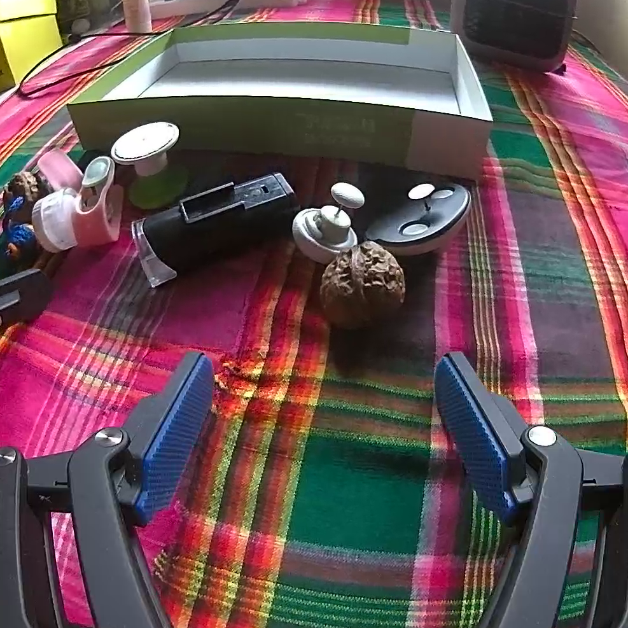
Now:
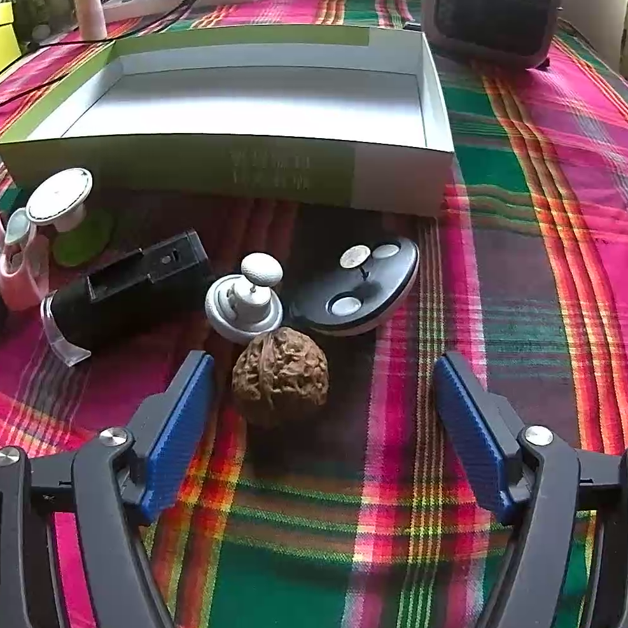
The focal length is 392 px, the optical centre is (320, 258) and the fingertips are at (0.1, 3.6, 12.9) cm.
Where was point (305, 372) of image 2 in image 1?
[390, 271]
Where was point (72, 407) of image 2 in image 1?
[153, 323]
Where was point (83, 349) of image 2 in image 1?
[170, 269]
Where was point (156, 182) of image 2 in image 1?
[231, 141]
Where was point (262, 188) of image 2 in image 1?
[329, 147]
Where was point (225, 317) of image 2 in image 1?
[313, 236]
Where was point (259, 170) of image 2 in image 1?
[328, 131]
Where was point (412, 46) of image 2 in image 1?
[446, 45]
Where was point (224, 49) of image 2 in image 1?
[275, 42]
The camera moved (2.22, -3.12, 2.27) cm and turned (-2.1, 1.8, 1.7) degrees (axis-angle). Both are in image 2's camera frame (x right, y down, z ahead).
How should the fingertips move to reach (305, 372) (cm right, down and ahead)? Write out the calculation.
Same point in image 1: (390, 271)
Lens distortion: small
With the camera's turn undone = (390, 271) rotated by (2.1, -1.8, -1.7) degrees = (377, 255)
Disparity in y = 255 - 372 = -117 px
Pixels from centre = 255 - 258 = -3 px
Depth = (focal length * move down - pixels from centre * move ahead) / disparity = (392 * (-3.12) - (-3) * 2.27) / (-117) = (-1223.04 - (-6.81)) / (-117) = -1216.23 / (-117) = 10.4 cm
Right of the camera = (x - centre x) * depth / focal length = (305 - 320) * 10.4 / 392 = -0.4 cm
Down from the camera = (y - centre y) * depth / focal length = (372 - 258) * 10.4 / 392 = 3.0 cm
From the fingertips = (right, down, depth) - fingertips = (-0.4, 3.0, 10.4) - (0.1, 3.6, 12.9) = (-0.5, -0.6, -2.5) cm
Between the fingers? maybe
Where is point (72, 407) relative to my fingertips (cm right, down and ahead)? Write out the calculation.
Same point in image 1: (153, 323)
Lens distortion: too large to triangulate
Depth ~ 11.1 cm
Right of the camera ~ -8.8 cm
Down from the camera ~ 5.3 cm
From the fingertips = (right, down, depth) - fingertips = (-8.8, 5.3, 11.1) - (0.1, 3.6, 12.9) = (-8.9, 1.7, -1.8) cm
Between the fingers? no
